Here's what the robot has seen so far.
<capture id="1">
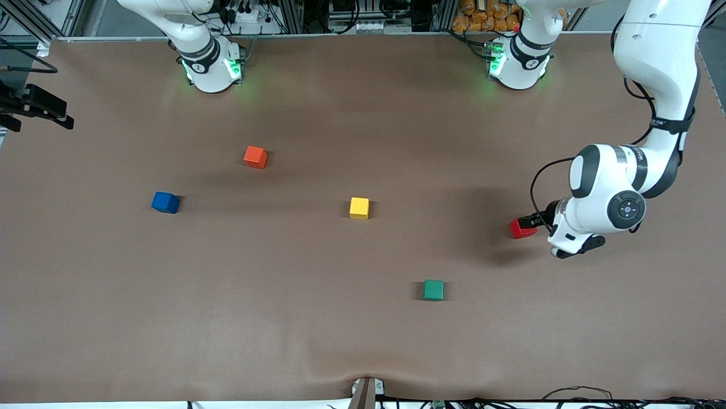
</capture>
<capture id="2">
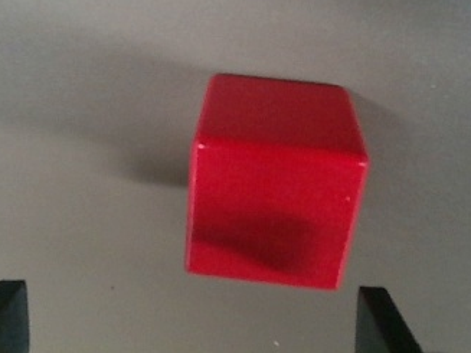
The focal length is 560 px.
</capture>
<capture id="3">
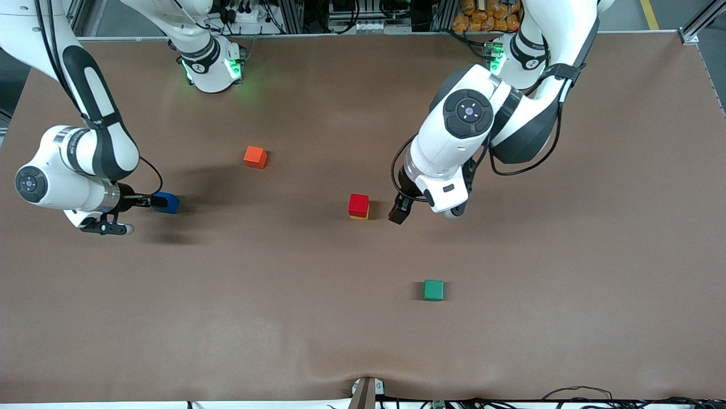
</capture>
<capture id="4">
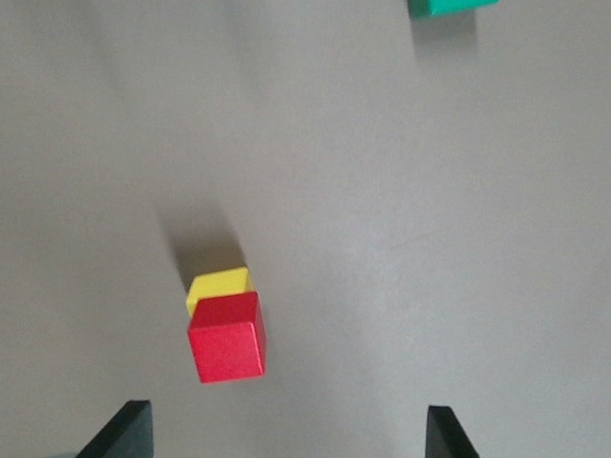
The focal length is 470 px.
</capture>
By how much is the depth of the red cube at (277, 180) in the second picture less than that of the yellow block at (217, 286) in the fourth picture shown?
234 mm
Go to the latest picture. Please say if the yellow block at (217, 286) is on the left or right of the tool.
left
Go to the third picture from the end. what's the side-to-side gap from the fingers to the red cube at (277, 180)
right: 25 mm
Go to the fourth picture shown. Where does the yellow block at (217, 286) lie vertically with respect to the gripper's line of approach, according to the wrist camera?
up: 17 mm
